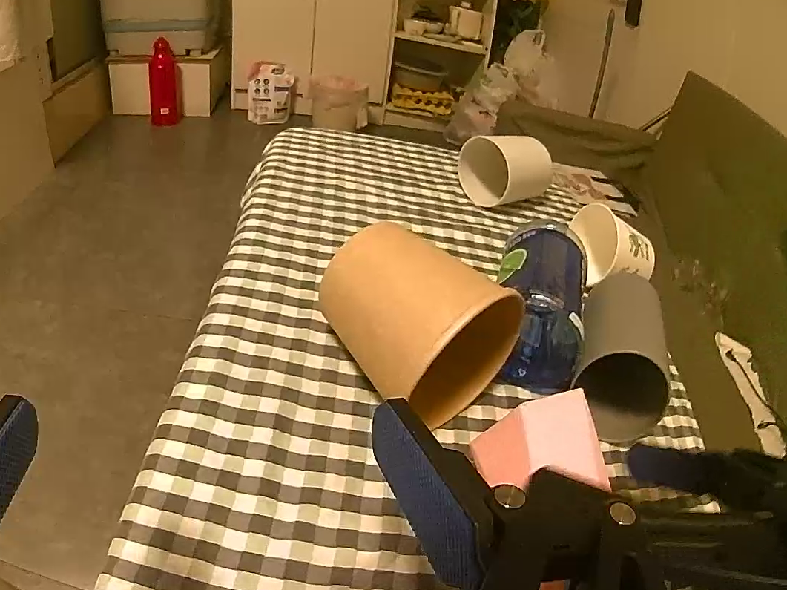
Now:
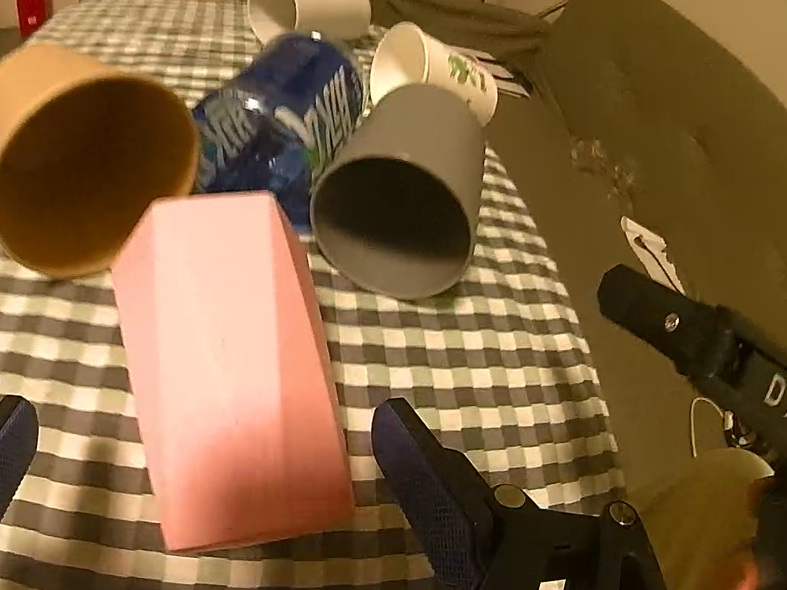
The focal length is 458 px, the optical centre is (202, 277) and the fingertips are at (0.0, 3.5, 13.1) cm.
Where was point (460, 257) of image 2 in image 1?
[657, 414]
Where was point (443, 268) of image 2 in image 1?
[645, 420]
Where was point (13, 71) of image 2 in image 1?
[387, 259]
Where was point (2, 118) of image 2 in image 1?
[408, 316]
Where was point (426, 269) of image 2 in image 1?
[635, 422]
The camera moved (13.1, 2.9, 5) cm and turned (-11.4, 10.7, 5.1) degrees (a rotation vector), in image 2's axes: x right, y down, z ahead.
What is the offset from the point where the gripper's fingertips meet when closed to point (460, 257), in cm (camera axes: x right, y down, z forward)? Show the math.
Same point in image 1: (657, 414)
Lens distortion: too large to triangulate
Depth ≈ 16.8 cm
Right of the camera ≈ 10.7 cm
Down from the camera ≈ -0.8 cm
From the fingertips = (right, down, depth) - fingertips = (10.7, -0.8, 16.8) - (0.0, 3.5, 13.1) = (10.7, -4.3, 3.7) cm
If I closed now, would that point be between the fingertips? no
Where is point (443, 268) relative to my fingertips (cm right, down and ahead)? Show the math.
Same point in image 1: (645, 420)
Lens distortion: too large to triangulate
Depth ≈ 18.2 cm
Right of the camera ≈ 10.7 cm
Down from the camera ≈ -0.4 cm
From the fingertips = (right, down, depth) - fingertips = (10.7, -0.4, 18.2) - (0.0, 3.5, 13.1) = (10.7, -3.9, 5.1) cm
If I closed now, would that point be between the fingertips? no
